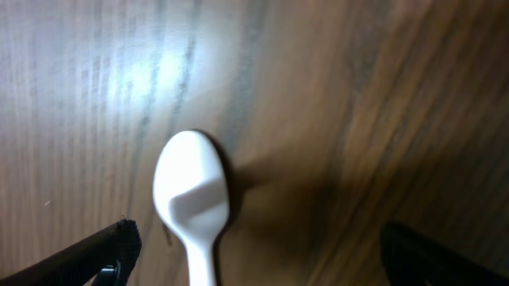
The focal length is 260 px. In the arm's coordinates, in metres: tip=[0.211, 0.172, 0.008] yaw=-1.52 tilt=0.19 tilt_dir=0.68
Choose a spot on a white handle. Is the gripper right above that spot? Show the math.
White handle: at (200, 259)
Spot straight below the gripper: (260, 204)
Gap right in the image ≈ -0.029 m
Gap up in the image ≈ -0.032 m
Image right, in the arm's axes = (cos(yaw), sin(yaw)) = (cos(-1.52), sin(-1.52)) = (0.051, -0.999)
Image up, in the arm's axes = (-sin(yaw), cos(yaw)) = (0.999, 0.051)
Move = gap right × image right + gap up × image up = -0.029 × (0.051, -0.999) + (-0.032) × (0.999, 0.051) = (-0.033, 0.027) m
Goal = tip + move = (0.211, 0.172) + (-0.033, 0.027) = (0.178, 0.199) m
Length of the move = √((-0.033)² + 0.027²) = 0.043 m
Lined up (within 0.02 m)? 0.043 ≥ 0.02, so no
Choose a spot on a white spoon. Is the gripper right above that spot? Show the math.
White spoon: at (192, 203)
Spot straight below the gripper: (260, 204)
Gap right in the image ≈ -0.030 m
Gap up in the image ≈ 0.002 m
Image right, in the arm's axes = (cos(yaw), sin(yaw)) = (cos(-1.52), sin(-1.52)) = (0.051, -0.999)
Image up, in the arm's axes = (-sin(yaw), cos(yaw)) = (0.999, 0.051)
Move = gap right × image right + gap up × image up = -0.030 × (0.051, -0.999) + 0.002 × (0.999, 0.051) = (0.000, 0.030) m
Goal = tip + move = (0.211, 0.172) + (0.000, 0.030) = (0.211, 0.202) m
Length of the move = √(0.000² + 0.030²) = 0.030 m
Lined up (within 0.02 m)? 0.030 ≥ 0.02, so no
